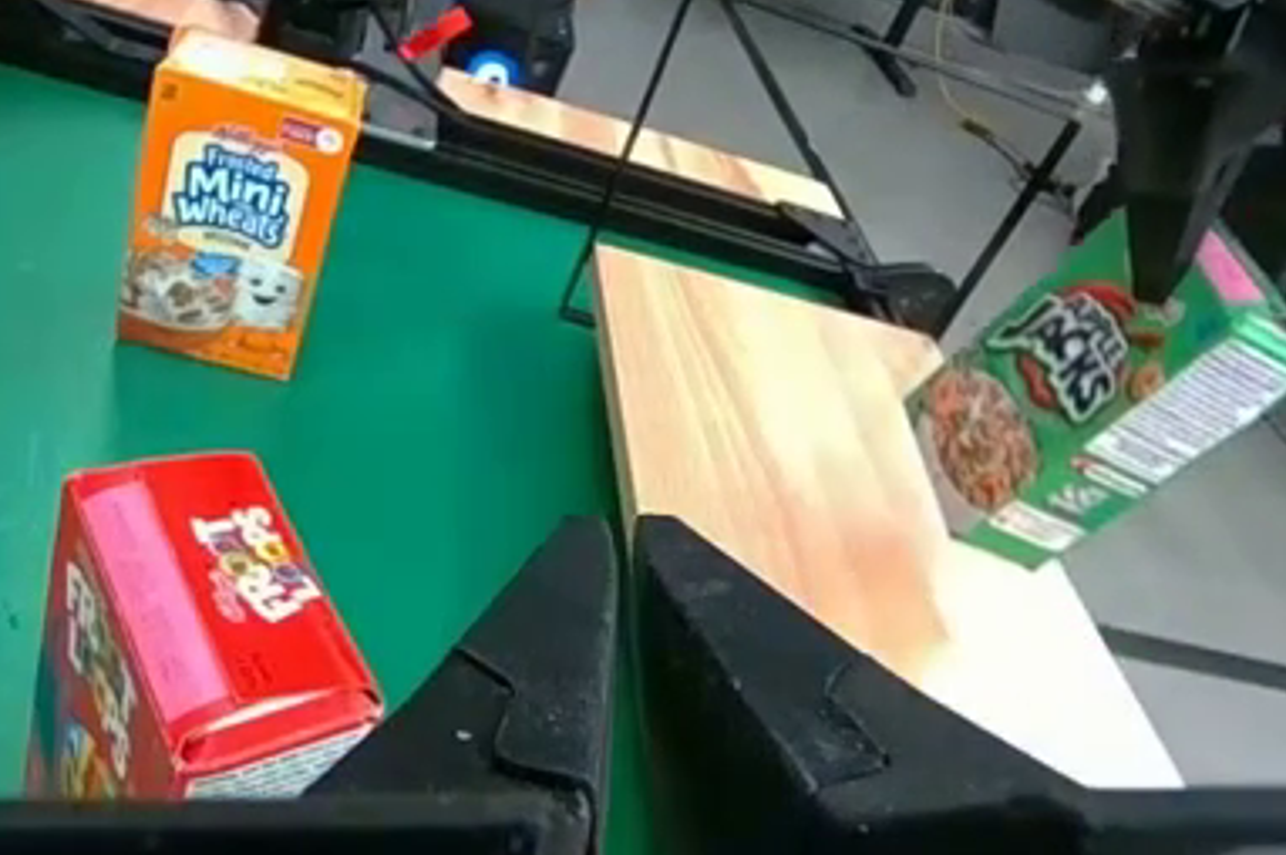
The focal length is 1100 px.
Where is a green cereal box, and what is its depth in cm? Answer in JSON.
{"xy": [1102, 382], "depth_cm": 36.7}
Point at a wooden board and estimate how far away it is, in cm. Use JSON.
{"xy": [759, 378], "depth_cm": 50.2}
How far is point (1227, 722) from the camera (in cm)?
174.5
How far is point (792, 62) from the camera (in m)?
4.125
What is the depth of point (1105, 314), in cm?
37.5
